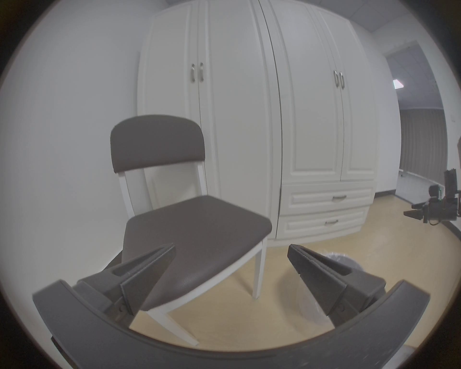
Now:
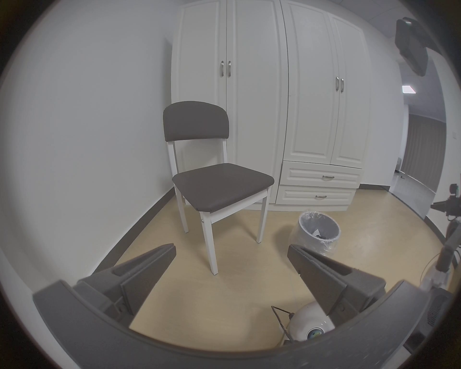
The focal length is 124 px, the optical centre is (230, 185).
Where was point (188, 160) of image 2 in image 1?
[161, 192]
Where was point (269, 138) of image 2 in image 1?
[261, 156]
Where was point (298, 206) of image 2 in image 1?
[305, 237]
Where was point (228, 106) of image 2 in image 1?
[203, 118]
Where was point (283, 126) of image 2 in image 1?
[277, 138]
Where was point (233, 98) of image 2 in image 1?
[209, 108]
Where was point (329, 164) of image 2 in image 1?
[339, 181]
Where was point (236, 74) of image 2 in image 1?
[210, 77]
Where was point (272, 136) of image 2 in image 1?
[264, 153]
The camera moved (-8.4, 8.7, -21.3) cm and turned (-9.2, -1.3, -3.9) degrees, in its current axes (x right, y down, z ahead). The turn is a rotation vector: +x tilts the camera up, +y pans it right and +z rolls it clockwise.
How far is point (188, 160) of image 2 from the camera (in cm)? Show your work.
Same point in image 1: (161, 192)
Lens distortion: too large to triangulate
Depth ≈ 90.8 cm
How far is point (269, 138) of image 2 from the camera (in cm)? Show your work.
Same point in image 1: (261, 156)
Lens distortion: small
With the camera's turn undone = (261, 156) rotated by (9.2, 1.3, 3.9) degrees = (268, 136)
Shift in y = 136 − 138 = -2 px, too small to triangulate
Depth ≈ 78.2 cm
